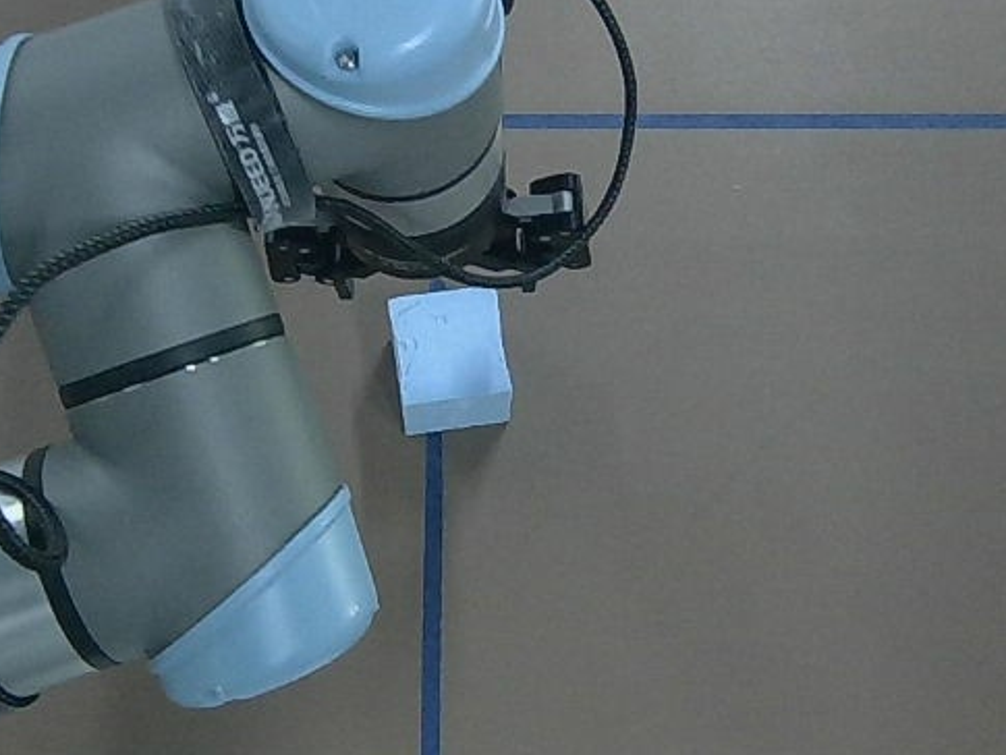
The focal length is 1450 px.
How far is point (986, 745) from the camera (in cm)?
77.2
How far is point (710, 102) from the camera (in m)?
0.903
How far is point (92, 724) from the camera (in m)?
0.768
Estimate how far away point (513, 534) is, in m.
0.806
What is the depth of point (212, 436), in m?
0.443
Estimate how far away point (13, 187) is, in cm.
44.0
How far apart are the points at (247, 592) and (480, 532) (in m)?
0.380
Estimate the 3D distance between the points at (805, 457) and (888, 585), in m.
0.083
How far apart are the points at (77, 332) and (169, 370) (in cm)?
3.2
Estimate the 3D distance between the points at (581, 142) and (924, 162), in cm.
21.1
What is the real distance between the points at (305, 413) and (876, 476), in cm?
45.9
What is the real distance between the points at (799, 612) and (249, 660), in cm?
43.5
